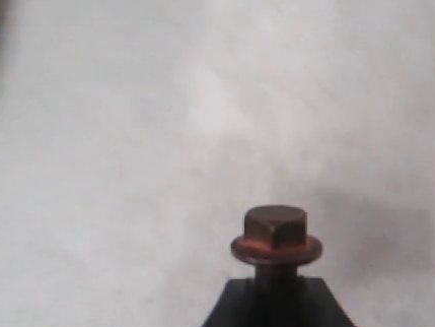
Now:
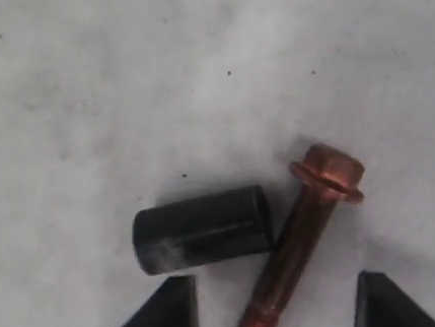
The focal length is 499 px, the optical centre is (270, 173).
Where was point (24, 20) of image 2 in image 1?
[368, 180]
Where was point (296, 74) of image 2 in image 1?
out of view
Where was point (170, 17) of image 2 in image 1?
out of view
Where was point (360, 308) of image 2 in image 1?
on the gripper
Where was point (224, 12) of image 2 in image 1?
out of view
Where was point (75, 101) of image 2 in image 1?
[384, 260]
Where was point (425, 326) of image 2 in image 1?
on the gripper
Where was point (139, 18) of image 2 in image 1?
out of view
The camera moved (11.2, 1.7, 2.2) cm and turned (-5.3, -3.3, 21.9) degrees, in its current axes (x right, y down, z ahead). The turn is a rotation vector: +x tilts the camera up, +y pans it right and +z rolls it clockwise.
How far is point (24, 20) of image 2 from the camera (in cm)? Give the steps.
In image 1: (368, 180)
Lens distortion: small
With the camera's turn undone = (368, 180) rotated by (5.3, 3.3, -21.9) degrees = (385, 91)
Shift in x = 385 - 24 = 361 px
Pixels from centre = 385 - 270 = 115 px
Depth = (focal length * move right - pixels from centre * move ahead) / shift = (499 * 11.2 - 115 * 2.2) / 361 = (5588.8 - 253) / 361 = 5335.8 / 361 = 14.8 cm
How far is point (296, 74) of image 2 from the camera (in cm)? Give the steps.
In image 1: out of view, so can't triangulate
Depth by eye ~ 14.3 cm
